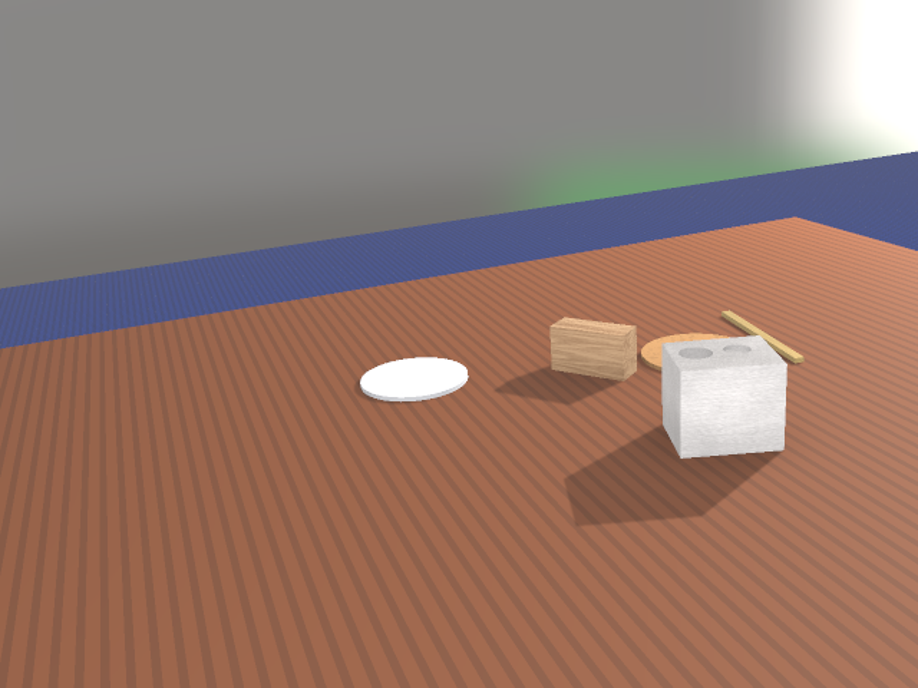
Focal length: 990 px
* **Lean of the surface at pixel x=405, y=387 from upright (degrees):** 90°
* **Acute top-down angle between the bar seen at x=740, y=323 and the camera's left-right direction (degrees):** 79°
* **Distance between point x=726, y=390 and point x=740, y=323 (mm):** 291 mm
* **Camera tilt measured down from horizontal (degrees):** 19°
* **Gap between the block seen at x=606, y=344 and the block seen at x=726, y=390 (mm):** 96 mm
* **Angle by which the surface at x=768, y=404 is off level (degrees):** 90°
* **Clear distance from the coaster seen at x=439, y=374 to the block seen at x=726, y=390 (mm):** 193 mm
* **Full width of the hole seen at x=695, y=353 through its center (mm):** 25 mm
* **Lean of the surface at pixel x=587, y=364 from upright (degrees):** 0°
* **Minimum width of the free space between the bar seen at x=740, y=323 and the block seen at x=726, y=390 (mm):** 124 mm
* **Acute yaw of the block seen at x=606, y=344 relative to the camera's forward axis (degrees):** 55°
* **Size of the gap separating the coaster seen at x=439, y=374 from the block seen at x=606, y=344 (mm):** 78 mm
